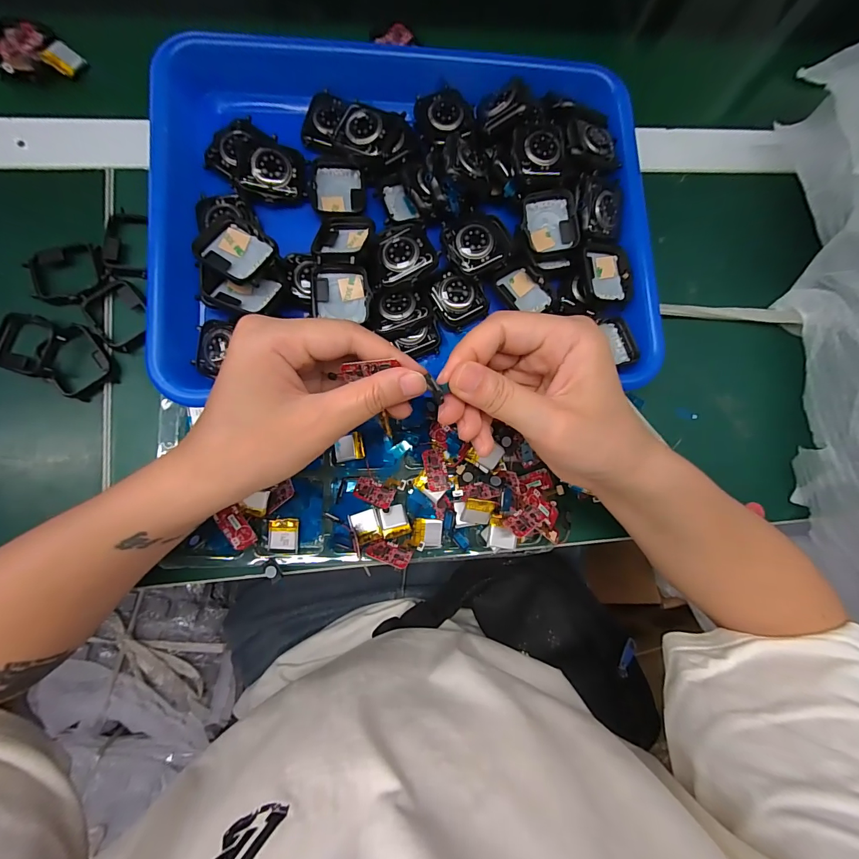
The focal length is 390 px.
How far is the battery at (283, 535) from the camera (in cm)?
25.7
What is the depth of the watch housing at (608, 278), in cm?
27.1
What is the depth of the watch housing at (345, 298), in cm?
25.3
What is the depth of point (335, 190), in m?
0.27
